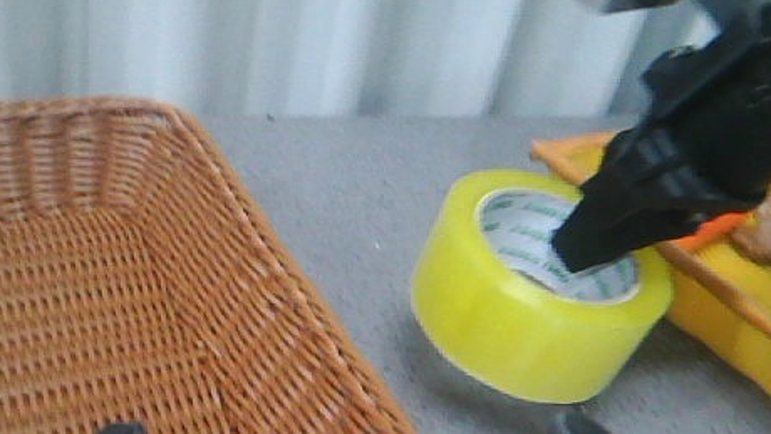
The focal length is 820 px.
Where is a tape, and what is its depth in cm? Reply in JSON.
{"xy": [547, 332], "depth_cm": 35.7}
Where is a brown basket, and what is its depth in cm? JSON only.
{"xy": [36, 273], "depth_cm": 40.9}
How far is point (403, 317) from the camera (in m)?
0.464
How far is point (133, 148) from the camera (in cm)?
46.4
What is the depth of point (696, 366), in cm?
47.4
